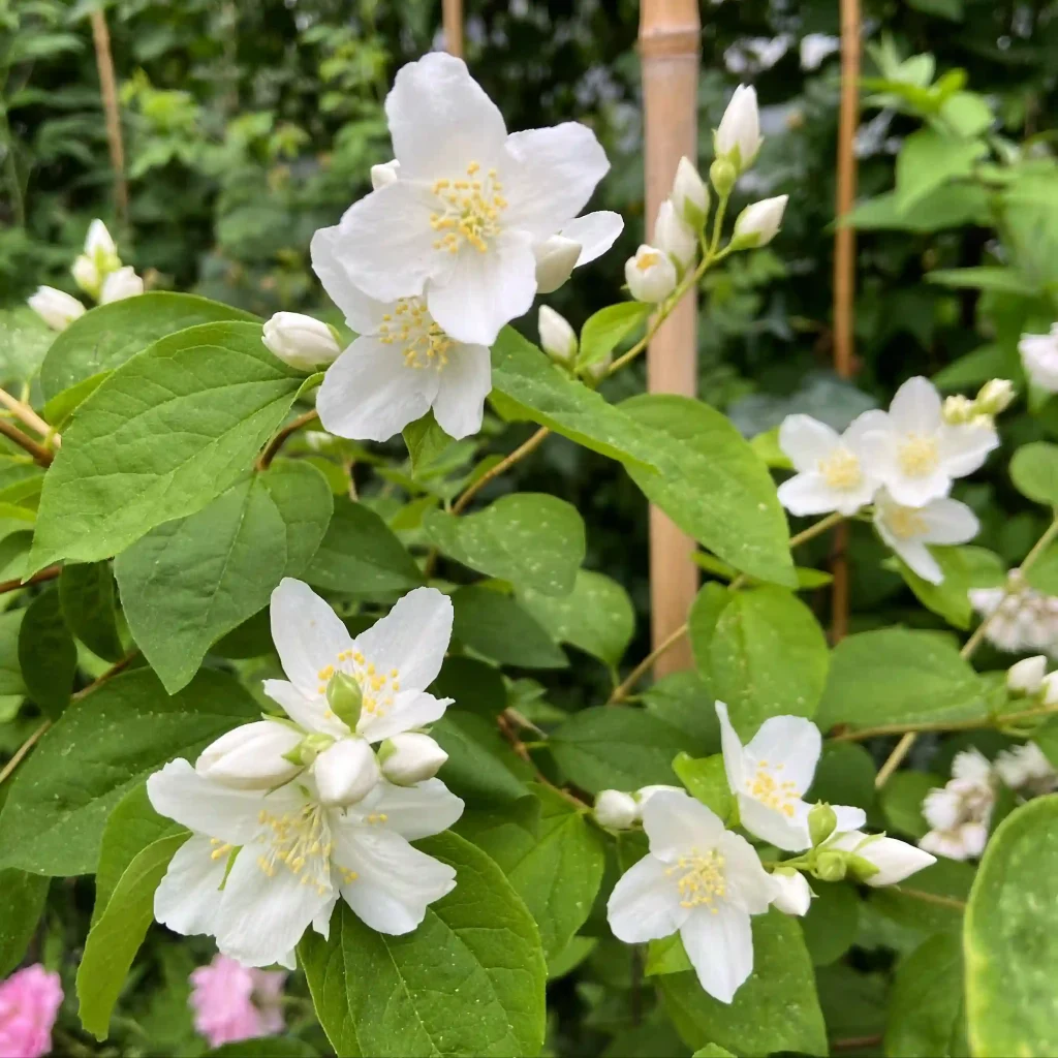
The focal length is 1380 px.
Operator: How far off is the flower bud @ (252, 756) from whoever took this picture?
Robot: 7.8 inches.
Operator: Less than 4.8 inches between the lens and the green leaf @ (160, 440)? (Y/N)
Robot: N.
Operator: From this vantage point, how far off is the white flower petal @ (441, 120)?
Robot: 8.1 inches.
Operator: Say the depth of the white flower @ (296, 862).
Robot: 8.2 inches.
Operator: Roughly how far is the white flower petal @ (441, 120) from the green leaf @ (160, 440) in the actual scene?
Robot: 2.5 inches.
Operator: is the spot at (130, 831) closer than 20 inches to the camera
(Y/N)
Robot: Y.
Operator: Distance, the flower bud @ (252, 756) to the spot at (587, 162)?
Robot: 3.9 inches.
Operator: Depth reading at the spot at (587, 162)?
Robot: 8.2 inches.
